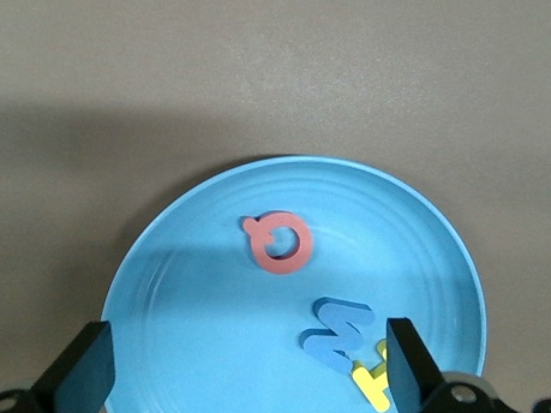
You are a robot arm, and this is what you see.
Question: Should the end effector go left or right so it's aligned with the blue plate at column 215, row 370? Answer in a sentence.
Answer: That's left.

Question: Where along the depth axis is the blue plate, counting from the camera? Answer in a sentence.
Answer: It's roughly 24.5 centimetres from the lens.

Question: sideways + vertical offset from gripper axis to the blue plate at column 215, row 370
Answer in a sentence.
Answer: It's 2.3 centimetres to the left and 6.2 centimetres down in the gripper's frame.

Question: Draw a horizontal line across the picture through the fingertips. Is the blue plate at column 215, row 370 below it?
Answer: Yes.

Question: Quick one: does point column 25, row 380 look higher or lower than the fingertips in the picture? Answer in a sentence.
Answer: Point column 25, row 380 is lower in the picture.

